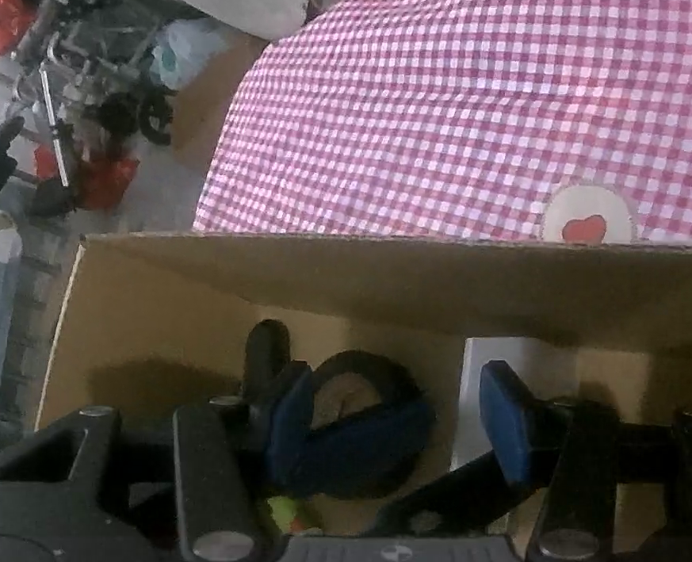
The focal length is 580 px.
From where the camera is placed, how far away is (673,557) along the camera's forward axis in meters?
0.05

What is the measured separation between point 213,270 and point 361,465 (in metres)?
0.10

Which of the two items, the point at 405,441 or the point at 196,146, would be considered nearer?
the point at 405,441

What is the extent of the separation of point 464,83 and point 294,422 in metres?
0.22

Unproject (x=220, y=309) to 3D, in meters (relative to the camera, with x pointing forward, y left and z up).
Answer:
(0.316, 0.068, -0.016)

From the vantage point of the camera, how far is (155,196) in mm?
1550

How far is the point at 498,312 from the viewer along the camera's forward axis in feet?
0.56

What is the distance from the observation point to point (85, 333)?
26.8 cm

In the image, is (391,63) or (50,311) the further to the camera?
(50,311)

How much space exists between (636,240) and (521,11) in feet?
0.42

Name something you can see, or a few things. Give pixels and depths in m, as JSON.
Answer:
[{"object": "tape roll", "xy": [369, 374], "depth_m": 0.242}, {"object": "pink checked cloth", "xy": [640, 50], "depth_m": 0.208}]

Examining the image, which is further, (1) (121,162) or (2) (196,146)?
(1) (121,162)

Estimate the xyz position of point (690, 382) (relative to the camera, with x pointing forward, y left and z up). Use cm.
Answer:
(16.5, -10.9, -3.5)

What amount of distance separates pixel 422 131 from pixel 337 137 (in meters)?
0.06

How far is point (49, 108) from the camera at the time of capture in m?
1.27

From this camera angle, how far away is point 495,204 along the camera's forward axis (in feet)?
0.80

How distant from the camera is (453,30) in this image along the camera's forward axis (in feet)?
0.91

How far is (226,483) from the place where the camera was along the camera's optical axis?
0.236 ft
